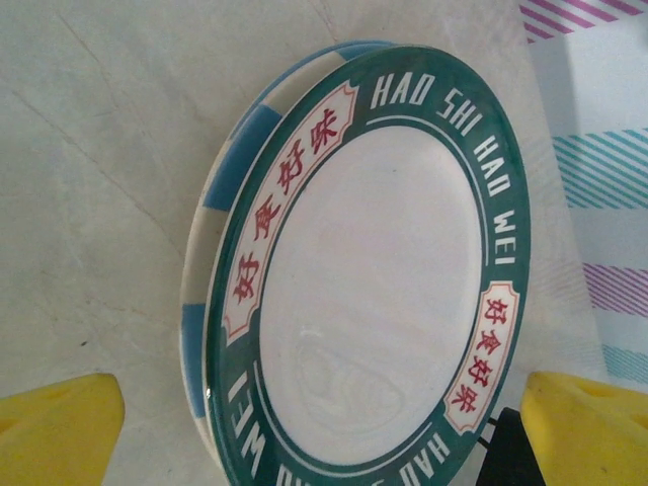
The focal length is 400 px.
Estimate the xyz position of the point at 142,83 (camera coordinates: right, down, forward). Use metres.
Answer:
(-0.051, -0.047, 0.114)

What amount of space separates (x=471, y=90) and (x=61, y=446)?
18.4cm

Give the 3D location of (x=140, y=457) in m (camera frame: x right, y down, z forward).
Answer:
(-0.057, 0.069, 0.127)

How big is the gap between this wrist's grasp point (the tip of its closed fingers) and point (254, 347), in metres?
0.04

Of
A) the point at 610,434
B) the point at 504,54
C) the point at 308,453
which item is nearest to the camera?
the point at 610,434

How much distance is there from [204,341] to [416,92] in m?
0.12

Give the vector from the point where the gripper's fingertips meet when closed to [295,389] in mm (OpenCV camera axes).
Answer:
(-9, 17, 51)

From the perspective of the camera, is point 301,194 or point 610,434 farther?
point 301,194

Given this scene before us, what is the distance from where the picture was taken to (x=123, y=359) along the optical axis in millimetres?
120

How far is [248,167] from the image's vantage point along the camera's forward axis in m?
0.12

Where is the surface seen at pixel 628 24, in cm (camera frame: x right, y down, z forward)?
(19.8, -14.0, 25.2)

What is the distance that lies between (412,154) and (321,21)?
0.214 ft

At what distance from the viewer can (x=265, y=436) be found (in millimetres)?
129

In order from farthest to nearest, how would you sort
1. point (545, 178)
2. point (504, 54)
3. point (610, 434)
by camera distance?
point (545, 178), point (504, 54), point (610, 434)

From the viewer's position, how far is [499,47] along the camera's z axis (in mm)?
247

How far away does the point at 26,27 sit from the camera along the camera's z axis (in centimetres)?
9.6

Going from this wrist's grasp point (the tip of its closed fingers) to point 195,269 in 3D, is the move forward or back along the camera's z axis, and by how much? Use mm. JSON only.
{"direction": "forward", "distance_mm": 21}

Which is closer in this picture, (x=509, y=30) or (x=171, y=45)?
(x=171, y=45)

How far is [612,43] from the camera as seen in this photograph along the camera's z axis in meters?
0.26

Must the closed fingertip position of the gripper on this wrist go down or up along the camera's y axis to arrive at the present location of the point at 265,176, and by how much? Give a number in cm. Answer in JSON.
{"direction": "up", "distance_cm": 5.3}

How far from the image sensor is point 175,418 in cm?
13.4

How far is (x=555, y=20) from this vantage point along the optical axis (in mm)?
271

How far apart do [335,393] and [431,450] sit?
76 millimetres

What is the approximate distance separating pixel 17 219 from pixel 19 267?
12 mm

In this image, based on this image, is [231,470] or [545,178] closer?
[231,470]

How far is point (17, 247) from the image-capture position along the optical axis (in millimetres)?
100
